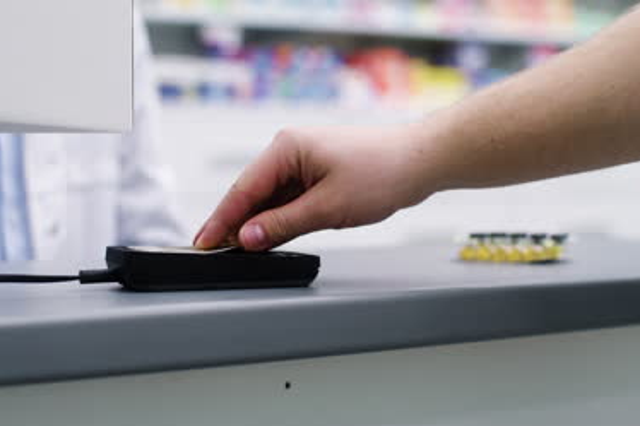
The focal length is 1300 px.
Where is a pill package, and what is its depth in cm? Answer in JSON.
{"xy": [514, 248], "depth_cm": 107.4}
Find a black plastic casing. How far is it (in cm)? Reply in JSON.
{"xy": [211, 269], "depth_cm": 85.3}
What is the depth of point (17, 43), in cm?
83.8
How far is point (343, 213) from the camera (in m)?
0.92
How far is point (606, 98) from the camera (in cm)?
87.1
